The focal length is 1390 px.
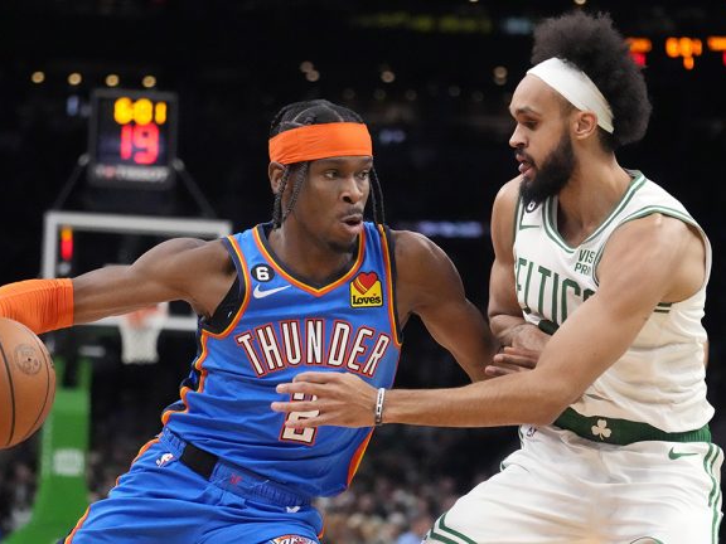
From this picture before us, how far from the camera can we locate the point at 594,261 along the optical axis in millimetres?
4146

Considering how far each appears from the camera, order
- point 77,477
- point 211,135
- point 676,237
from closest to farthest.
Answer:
1. point 676,237
2. point 77,477
3. point 211,135

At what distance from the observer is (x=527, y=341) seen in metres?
4.24

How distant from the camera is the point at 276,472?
4215 mm

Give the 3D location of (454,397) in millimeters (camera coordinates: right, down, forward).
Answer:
(251, 345, 3824)

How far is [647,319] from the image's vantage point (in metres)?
3.99

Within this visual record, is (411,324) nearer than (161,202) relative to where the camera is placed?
No

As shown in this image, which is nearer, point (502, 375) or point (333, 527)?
point (502, 375)

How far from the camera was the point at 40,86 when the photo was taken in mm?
20806

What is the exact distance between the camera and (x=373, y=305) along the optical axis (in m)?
4.36

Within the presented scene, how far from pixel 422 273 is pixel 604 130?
28.7 inches

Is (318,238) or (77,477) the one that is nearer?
(318,238)

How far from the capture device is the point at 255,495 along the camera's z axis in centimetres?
419

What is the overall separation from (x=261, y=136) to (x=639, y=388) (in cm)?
1693

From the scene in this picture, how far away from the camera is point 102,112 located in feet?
39.0

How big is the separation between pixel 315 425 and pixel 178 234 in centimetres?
894

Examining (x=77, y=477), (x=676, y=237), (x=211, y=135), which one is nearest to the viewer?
(x=676, y=237)

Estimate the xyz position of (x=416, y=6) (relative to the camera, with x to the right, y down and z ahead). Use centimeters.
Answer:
(79, -390, 2041)

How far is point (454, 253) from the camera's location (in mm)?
21639

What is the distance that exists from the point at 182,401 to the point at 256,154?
1661 cm

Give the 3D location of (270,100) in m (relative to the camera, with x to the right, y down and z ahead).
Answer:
(-1.40, -2.60, 20.93)

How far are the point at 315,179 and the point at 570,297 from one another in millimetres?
889

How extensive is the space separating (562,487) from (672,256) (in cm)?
78
